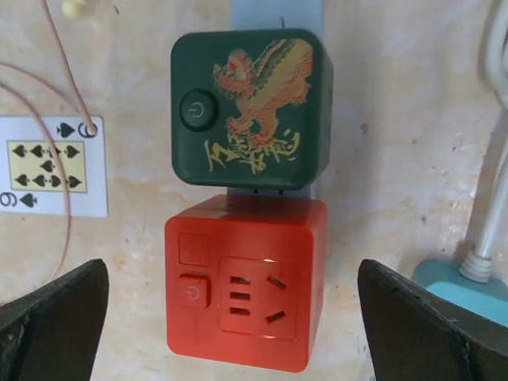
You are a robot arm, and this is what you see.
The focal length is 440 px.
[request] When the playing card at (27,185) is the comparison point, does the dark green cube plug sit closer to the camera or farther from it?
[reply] closer
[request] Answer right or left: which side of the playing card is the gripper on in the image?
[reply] right
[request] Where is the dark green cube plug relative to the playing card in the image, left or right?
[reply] right
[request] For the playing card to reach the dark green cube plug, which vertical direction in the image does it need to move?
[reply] up
